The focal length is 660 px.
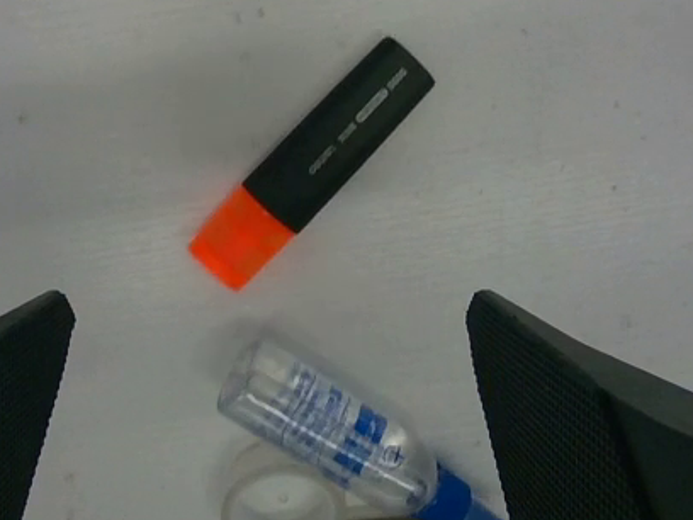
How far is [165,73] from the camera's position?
22.7 centimetres

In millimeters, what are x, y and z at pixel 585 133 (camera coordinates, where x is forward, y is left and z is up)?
(246, -87, 46)

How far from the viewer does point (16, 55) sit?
8.70 inches

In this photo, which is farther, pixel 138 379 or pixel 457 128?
pixel 138 379

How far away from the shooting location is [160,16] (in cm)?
22.0

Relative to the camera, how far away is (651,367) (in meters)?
0.281

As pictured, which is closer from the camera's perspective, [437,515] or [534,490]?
[534,490]

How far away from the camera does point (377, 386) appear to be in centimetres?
27.5

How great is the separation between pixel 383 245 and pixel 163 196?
0.278ft

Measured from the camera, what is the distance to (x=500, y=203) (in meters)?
0.252

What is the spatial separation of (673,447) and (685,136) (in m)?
0.202

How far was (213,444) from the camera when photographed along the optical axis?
0.279 m

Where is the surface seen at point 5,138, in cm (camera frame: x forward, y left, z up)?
(23.0, 12.4, 4.4)

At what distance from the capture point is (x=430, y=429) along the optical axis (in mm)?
284

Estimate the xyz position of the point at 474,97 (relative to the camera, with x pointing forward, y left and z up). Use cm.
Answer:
(23.8, -4.6, 5.8)

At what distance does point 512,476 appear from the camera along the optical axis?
0.416 ft

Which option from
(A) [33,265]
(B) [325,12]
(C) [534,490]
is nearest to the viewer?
(C) [534,490]

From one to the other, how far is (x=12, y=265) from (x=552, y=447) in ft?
0.702

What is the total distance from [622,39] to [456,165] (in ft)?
0.236

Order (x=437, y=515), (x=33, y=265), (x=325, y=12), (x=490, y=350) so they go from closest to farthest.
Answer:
(x=490, y=350) → (x=325, y=12) → (x=33, y=265) → (x=437, y=515)

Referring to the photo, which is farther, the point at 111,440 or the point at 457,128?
the point at 111,440

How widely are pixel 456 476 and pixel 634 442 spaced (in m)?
0.200

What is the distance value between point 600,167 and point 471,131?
5.1 cm
